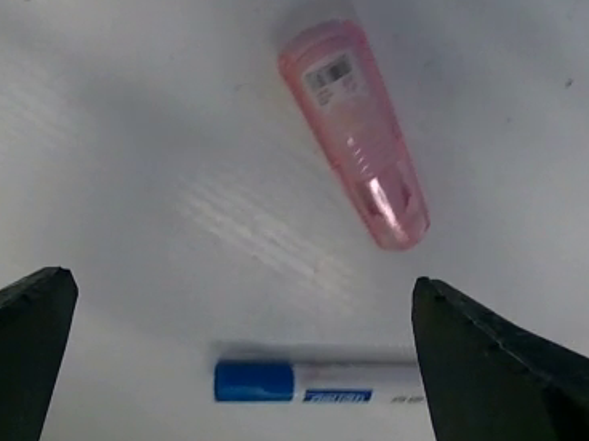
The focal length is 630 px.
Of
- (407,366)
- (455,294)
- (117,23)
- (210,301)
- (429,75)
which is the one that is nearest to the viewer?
(455,294)

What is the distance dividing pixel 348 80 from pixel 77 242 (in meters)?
0.107

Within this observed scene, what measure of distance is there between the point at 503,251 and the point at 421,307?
0.118 m

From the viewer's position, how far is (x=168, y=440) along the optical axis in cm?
27.1

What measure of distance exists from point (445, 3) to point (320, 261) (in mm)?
99

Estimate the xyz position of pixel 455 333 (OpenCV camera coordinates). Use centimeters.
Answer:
(3.0, 2.1, 11.8)

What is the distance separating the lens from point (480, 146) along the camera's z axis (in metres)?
0.222

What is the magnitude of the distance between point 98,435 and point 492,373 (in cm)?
21.1

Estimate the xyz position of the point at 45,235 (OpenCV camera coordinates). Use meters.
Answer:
(-0.085, 0.005, 0.212)

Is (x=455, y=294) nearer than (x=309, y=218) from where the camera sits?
Yes

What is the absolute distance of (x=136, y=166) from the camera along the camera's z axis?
0.205 meters

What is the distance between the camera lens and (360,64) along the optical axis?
193 mm

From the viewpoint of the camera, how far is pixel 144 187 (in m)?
0.209

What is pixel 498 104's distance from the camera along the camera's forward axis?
0.215 meters

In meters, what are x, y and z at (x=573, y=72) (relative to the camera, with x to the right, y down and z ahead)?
(0.093, -0.050, 0.214)

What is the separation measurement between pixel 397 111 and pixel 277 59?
4.5cm

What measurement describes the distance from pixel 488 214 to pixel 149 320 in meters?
0.134

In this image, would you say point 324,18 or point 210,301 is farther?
point 210,301

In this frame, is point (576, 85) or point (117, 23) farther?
point (576, 85)

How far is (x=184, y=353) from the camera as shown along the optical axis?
0.248 meters

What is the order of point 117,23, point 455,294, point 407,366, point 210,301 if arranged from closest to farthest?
point 455,294, point 117,23, point 210,301, point 407,366

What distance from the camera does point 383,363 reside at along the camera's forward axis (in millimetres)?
267

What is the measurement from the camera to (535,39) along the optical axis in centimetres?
20.5
